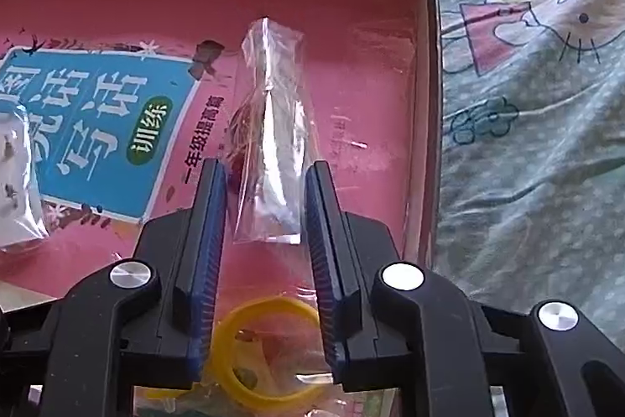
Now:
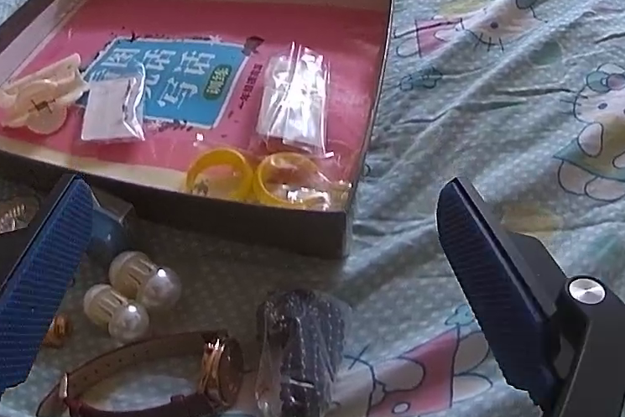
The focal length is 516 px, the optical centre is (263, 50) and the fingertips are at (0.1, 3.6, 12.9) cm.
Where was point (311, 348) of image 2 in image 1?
out of view
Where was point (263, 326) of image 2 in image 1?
out of view
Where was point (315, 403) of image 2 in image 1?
out of view
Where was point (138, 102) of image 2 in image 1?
[28, 173]
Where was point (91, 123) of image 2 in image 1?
out of view
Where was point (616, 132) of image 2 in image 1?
out of view
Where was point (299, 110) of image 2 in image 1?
[281, 184]
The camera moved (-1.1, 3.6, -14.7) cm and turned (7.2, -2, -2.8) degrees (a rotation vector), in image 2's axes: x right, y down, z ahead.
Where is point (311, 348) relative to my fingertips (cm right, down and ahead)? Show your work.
Same point in image 1: out of view, so can't triangulate
Depth: about 18.0 cm
Right of the camera: about 1.9 cm
Down from the camera: about 11.9 cm
Offset = (right, down, depth) - fingertips = (1.9, 11.9, 18.0) - (0.1, 3.6, 12.9) = (1.8, 8.3, 5.1) cm
Would closing now pinch that exact spot? no
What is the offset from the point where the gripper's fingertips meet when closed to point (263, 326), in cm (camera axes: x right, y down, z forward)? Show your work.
Same point in image 1: out of view, so can't triangulate
Depth: about 19.6 cm
Right of the camera: about 0.0 cm
Down from the camera: about 11.7 cm
Offset = (right, down, depth) - fingertips = (0.0, 11.7, 19.6) - (0.1, 3.6, 12.9) = (-0.1, 8.1, 6.7) cm
Would closing now pinch that exact spot? no
